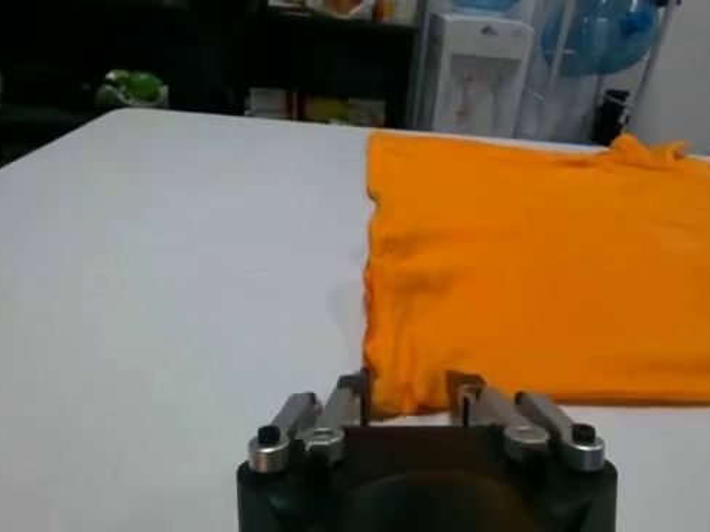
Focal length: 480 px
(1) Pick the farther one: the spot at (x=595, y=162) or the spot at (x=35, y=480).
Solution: spot at (x=595, y=162)
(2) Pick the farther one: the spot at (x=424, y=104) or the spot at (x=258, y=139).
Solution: spot at (x=424, y=104)
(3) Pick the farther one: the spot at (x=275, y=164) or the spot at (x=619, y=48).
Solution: spot at (x=619, y=48)
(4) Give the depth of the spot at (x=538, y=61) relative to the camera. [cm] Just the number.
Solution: 172.0
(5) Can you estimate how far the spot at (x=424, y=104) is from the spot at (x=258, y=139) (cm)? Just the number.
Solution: 126.0
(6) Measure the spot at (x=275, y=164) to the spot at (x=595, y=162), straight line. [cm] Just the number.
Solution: 37.2
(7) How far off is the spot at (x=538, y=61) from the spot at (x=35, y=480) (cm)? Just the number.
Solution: 192.6
